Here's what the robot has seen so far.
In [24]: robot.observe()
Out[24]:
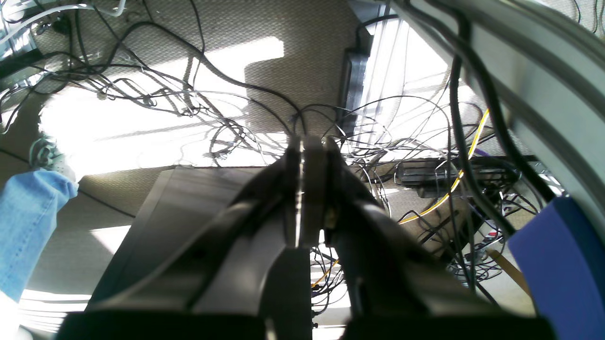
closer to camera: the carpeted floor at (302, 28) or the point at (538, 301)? The point at (538, 301).
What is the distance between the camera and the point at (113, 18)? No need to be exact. 54 centimetres.
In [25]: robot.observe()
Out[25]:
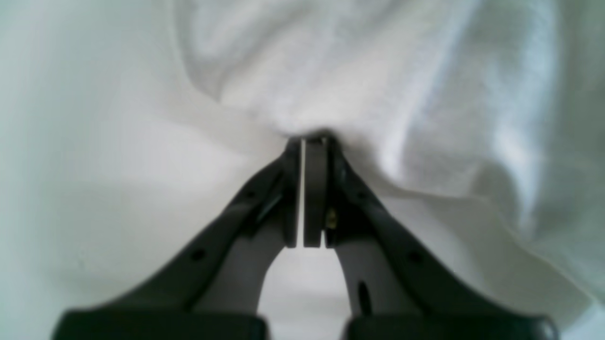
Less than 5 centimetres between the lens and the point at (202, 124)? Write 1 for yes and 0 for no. 0
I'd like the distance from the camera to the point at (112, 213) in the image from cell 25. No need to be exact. 16 centimetres.
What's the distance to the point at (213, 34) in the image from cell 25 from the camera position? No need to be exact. 12 centimetres.
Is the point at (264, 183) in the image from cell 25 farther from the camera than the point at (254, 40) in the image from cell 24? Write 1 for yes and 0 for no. 0
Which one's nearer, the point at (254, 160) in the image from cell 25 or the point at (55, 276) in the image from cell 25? The point at (254, 160) in the image from cell 25.
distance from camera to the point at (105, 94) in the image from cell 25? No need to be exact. 14 centimetres.
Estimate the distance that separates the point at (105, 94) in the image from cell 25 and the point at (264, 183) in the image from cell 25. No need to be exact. 12 centimetres.
